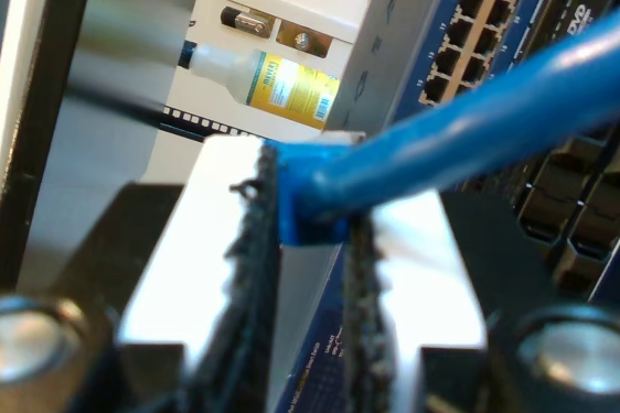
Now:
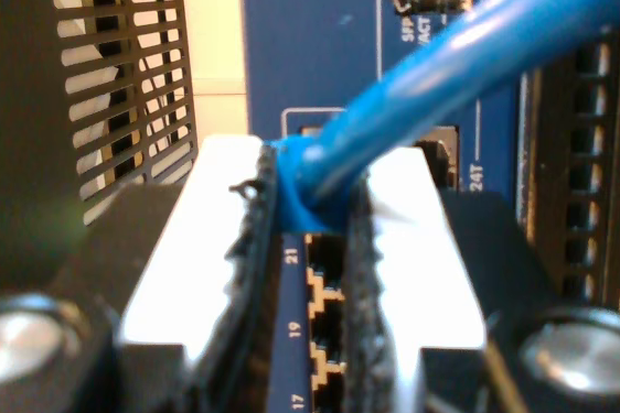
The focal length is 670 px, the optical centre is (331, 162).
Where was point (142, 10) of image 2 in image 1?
out of view
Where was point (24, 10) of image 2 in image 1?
out of view
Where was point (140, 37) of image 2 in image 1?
out of view
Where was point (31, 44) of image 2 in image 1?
out of view
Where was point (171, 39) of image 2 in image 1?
out of view
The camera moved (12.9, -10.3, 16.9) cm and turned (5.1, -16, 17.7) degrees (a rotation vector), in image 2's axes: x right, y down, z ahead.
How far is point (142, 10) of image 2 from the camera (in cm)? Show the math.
In image 1: out of view, so can't triangulate
Depth by eye ≈ 45.7 cm
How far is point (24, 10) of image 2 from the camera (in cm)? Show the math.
In image 1: out of view, so can't triangulate
Depth by eye ≈ 32.1 cm
